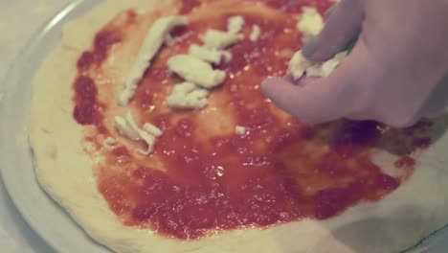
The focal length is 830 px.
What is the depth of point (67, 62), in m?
0.550
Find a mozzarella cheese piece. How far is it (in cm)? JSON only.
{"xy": [148, 54], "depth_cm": 55.0}
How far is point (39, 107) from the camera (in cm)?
52.3
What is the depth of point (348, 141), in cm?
48.8
